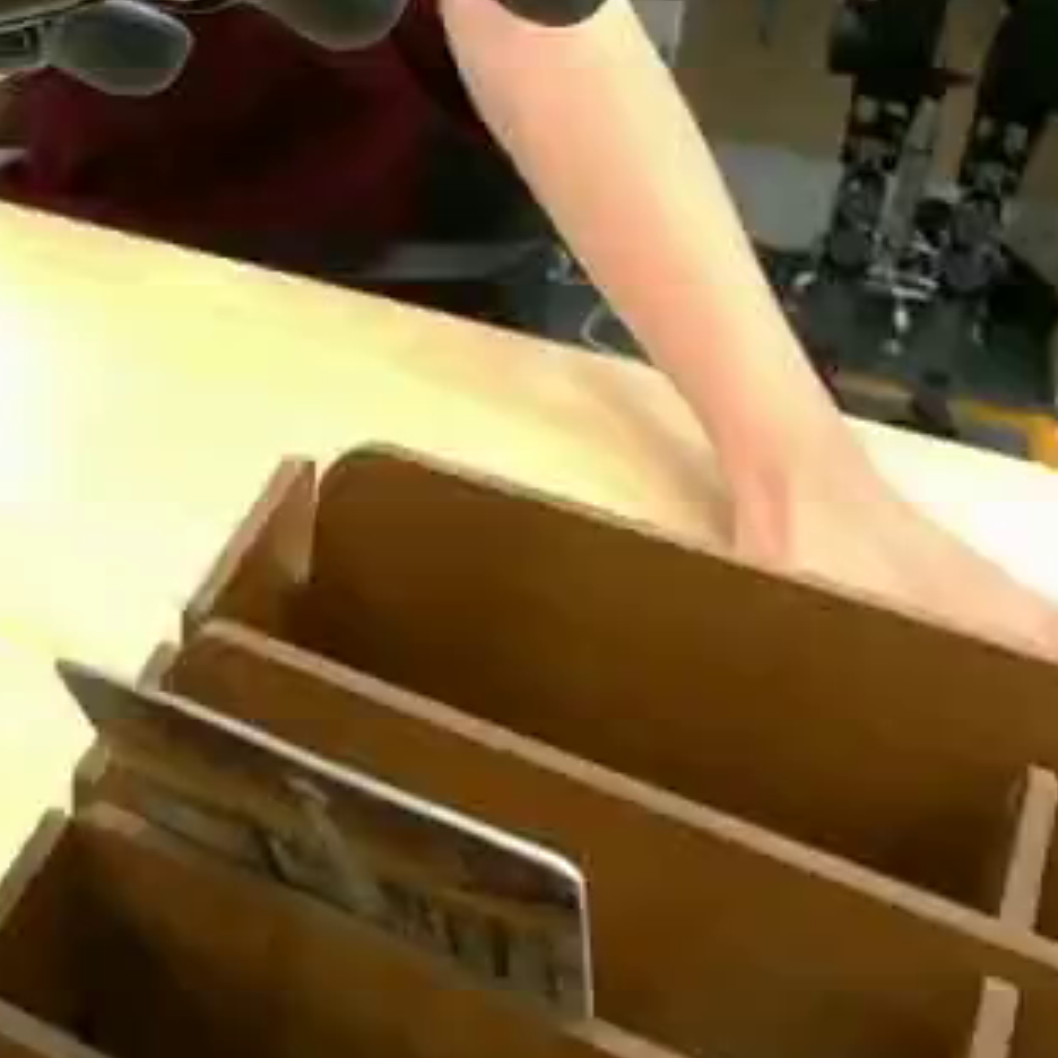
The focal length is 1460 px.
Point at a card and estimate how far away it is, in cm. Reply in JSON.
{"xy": [462, 886], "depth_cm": 12.9}
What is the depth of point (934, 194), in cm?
193.6
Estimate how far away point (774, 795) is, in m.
0.18
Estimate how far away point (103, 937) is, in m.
0.17
